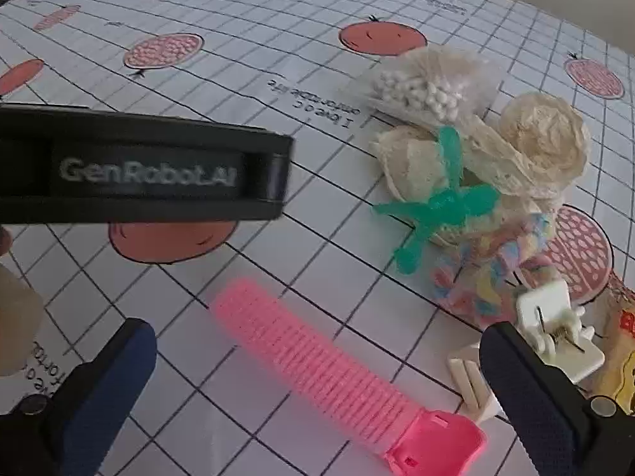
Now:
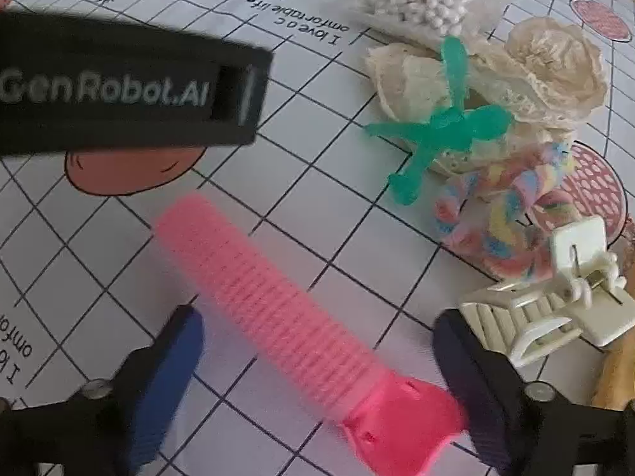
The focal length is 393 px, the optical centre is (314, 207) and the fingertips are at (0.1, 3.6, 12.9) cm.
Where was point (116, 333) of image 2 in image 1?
[161, 382]
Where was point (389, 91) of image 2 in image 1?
[395, 172]
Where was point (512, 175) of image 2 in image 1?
[498, 245]
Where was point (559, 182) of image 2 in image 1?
[542, 247]
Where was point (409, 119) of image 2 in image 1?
[411, 198]
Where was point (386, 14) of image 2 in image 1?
[392, 100]
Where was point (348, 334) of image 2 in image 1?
[382, 380]
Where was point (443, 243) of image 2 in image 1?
[440, 305]
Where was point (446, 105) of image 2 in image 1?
[443, 185]
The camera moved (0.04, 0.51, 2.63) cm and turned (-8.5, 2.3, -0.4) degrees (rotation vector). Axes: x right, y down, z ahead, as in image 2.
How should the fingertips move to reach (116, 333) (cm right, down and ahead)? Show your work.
Same point in image 1: (161, 382)
Lens distortion: too large to triangulate
Depth ≈ 11.9 cm
Right of the camera ≈ -6.9 cm
Down from the camera ≈ 4.4 cm
From the fingertips = (right, down, depth) − fingertips = (-6.9, 4.4, 11.9) − (0.1, 3.6, 12.9) = (-7.0, 0.8, -1.0) cm
If I closed now, would that point be between the fingertips? no
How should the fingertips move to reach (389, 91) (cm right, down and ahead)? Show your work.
Same point in image 1: (395, 172)
Lens distortion: too large to triangulate
Depth ≈ 15.8 cm
Right of the camera ≈ 3.2 cm
Down from the camera ≈ -4.9 cm
From the fingertips = (right, down, depth) − fingertips = (3.2, -4.9, 15.8) − (0.1, 3.6, 12.9) = (3.1, -8.5, 2.9) cm
If I closed now, would that point be between the fingertips? no
